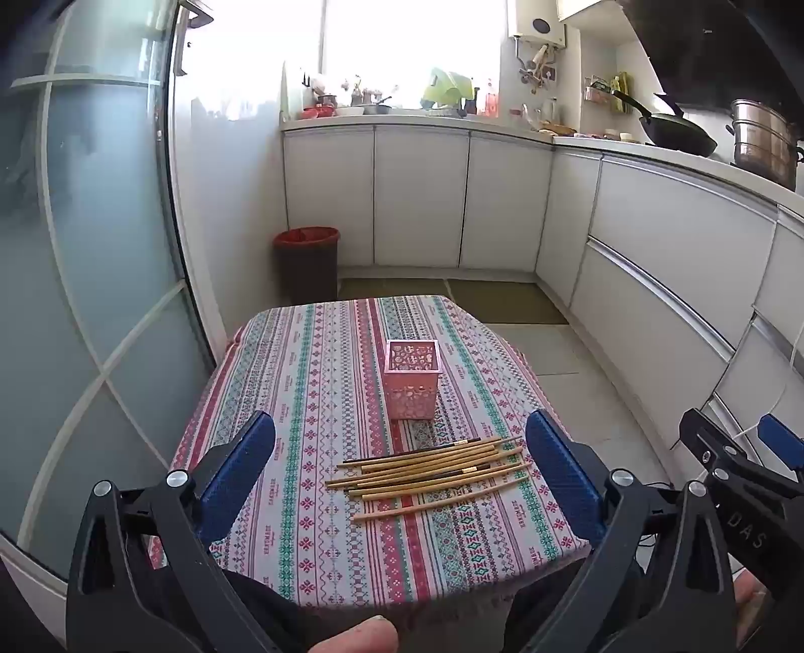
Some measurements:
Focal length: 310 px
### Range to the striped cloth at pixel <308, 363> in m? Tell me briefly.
Approximately 0.563 meters.

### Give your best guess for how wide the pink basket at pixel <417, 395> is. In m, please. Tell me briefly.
Maybe 0.075 meters.

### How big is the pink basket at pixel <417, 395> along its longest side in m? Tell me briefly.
0.119 meters or so.

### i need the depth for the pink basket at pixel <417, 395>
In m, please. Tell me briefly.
0.431 meters.

